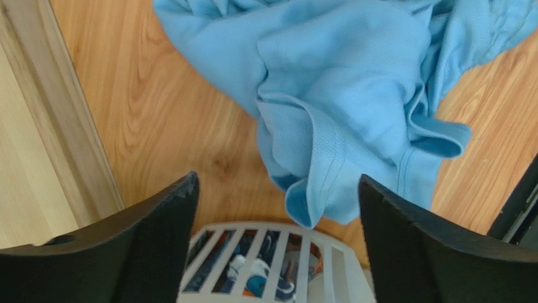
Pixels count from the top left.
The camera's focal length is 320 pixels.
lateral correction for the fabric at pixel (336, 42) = right
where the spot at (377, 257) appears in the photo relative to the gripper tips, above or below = below
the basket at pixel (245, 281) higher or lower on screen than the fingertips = lower
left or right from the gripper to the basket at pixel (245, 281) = left
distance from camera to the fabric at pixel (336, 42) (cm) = 22.0
